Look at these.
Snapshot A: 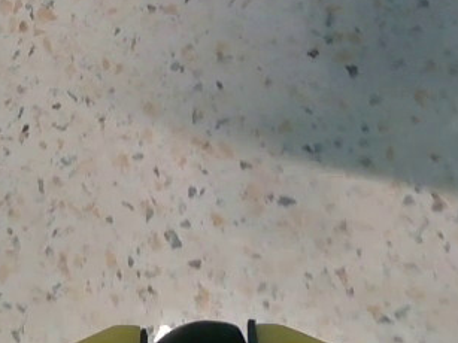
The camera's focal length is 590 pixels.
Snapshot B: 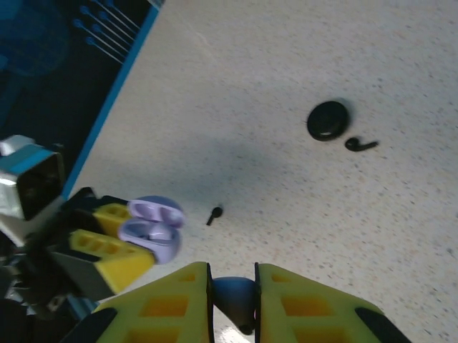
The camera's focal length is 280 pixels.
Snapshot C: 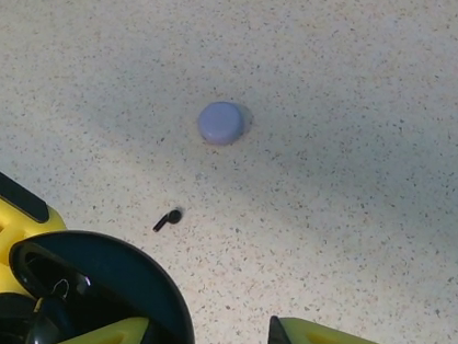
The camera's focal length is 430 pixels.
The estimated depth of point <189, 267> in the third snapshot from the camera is 16.3 in.
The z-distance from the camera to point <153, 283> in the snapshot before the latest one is 2.9 in.
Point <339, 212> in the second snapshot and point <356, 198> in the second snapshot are 0.9 in apart.
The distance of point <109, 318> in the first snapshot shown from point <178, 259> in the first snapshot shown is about 1.0 in.
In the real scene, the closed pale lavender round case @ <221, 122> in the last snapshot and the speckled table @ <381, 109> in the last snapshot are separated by 6.7 in, point to point.
